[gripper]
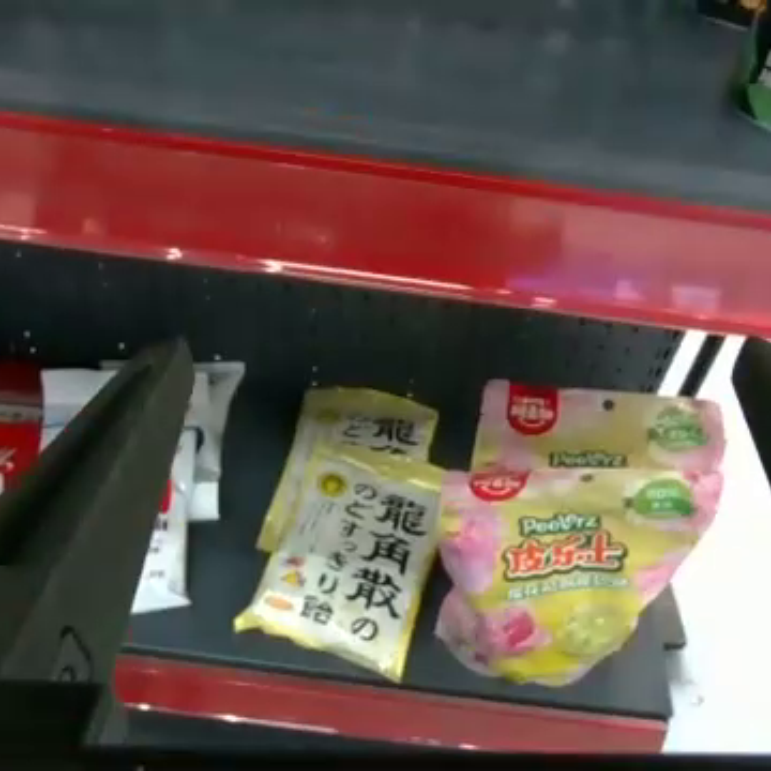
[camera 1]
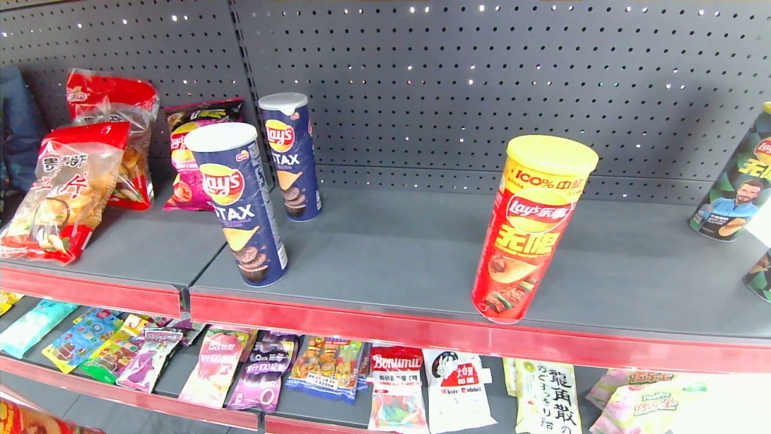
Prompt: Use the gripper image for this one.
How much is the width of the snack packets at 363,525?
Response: 0.119 m

